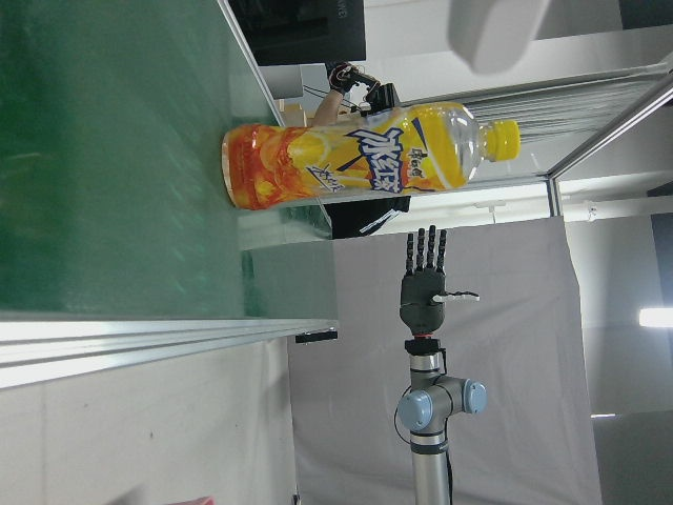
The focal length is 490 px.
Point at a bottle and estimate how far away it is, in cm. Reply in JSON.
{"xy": [428, 147], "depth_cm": 31.5}
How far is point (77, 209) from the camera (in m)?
0.171
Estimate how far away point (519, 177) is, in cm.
160.5
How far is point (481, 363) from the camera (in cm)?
152.3
